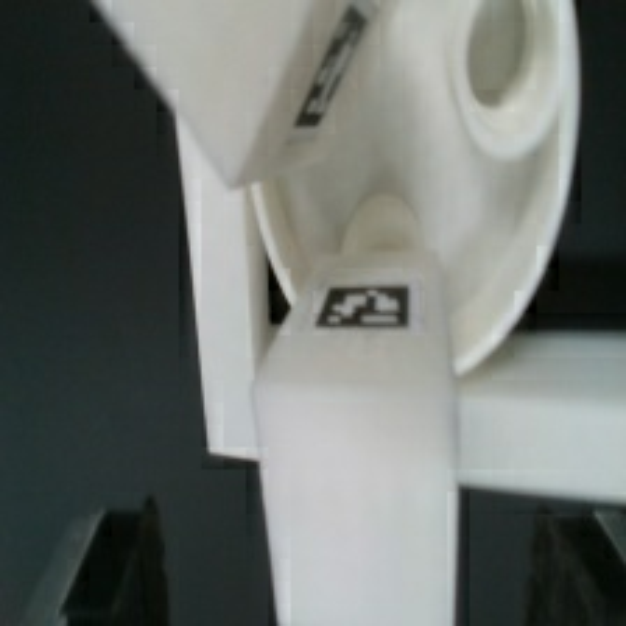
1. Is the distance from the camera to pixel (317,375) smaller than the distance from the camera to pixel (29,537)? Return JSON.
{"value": true}
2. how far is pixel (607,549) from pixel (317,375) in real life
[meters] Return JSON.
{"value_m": 0.050}
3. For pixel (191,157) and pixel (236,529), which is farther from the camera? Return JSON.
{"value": "pixel (236,529)"}
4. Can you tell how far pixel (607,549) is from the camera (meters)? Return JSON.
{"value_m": 0.072}
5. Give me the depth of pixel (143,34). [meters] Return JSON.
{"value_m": 0.077}
